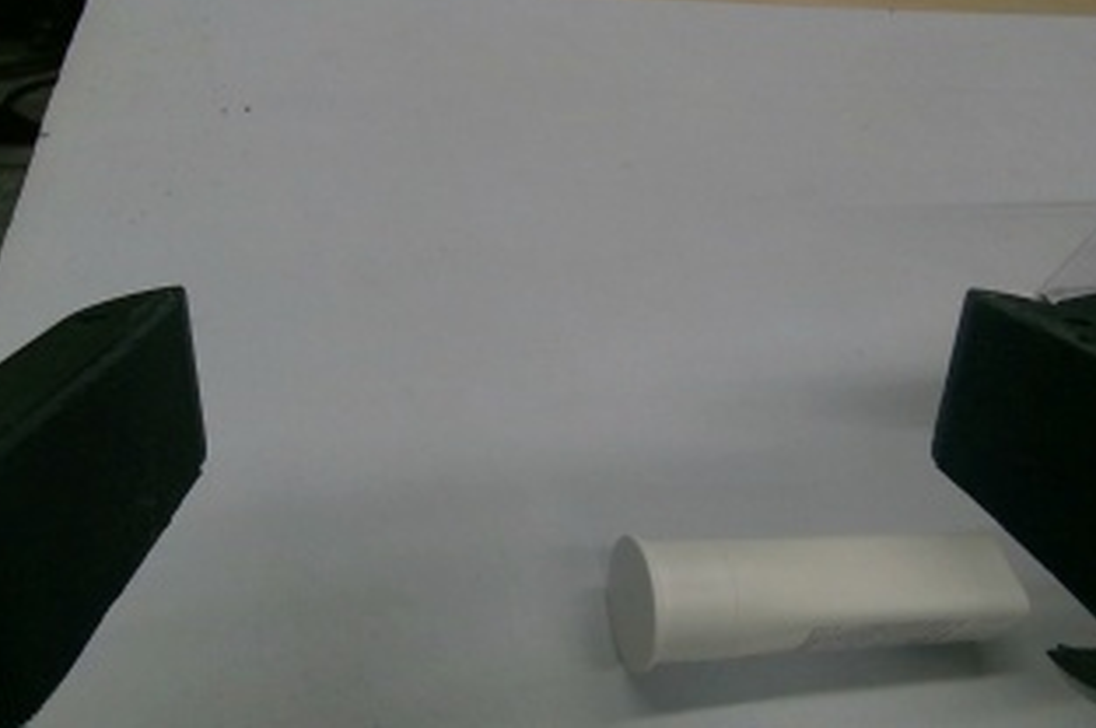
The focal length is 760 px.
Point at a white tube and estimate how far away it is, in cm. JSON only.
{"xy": [712, 600], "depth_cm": 15.2}
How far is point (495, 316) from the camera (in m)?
0.228
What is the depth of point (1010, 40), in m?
0.418
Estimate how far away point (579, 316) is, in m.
0.233
